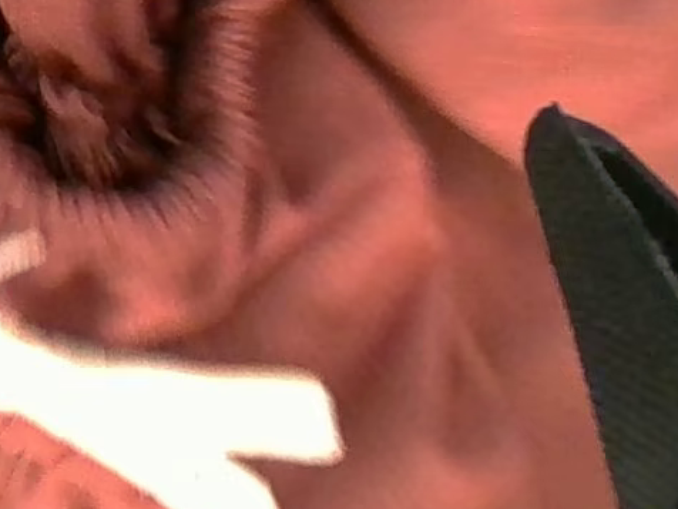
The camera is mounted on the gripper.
* **point <147, 17> camera distance:** 17 cm
* **depth to point <425, 283>:** 21 cm
* **depth to point <316, 181>:** 19 cm
* **sensor-to-point <348, 288> distance:** 20 cm
